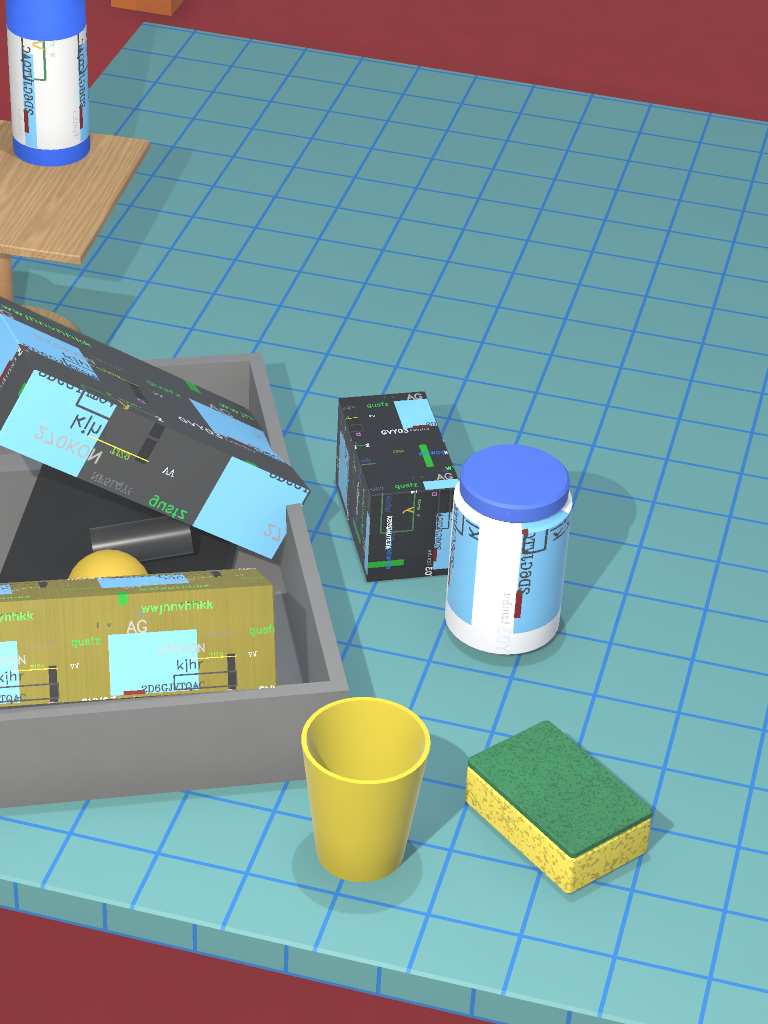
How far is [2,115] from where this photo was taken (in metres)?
3.600

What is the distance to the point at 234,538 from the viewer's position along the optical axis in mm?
1726

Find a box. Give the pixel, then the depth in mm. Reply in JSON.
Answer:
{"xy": [395, 485], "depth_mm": 1746}

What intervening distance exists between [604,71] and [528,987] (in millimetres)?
2533

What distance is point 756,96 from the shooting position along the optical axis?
3755 mm

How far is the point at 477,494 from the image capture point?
5.423ft

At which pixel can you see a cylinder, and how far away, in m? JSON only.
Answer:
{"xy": [145, 538], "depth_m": 1.719}

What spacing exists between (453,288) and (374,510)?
425 millimetres

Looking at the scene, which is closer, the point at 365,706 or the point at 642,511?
the point at 365,706

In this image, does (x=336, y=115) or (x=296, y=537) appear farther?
(x=336, y=115)

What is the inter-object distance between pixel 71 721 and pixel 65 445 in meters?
0.207

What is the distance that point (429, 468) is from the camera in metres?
1.765

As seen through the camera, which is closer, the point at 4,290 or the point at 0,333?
the point at 0,333

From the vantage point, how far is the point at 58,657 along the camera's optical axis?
1541mm

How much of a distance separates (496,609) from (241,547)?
219 millimetres

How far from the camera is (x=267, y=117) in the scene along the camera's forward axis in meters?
2.354

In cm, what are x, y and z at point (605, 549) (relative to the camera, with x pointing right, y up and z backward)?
(16.6, -2.8, -182.8)

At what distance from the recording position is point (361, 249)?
7.096 feet

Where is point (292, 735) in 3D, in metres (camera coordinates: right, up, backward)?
(-0.059, -0.145, -1.587)
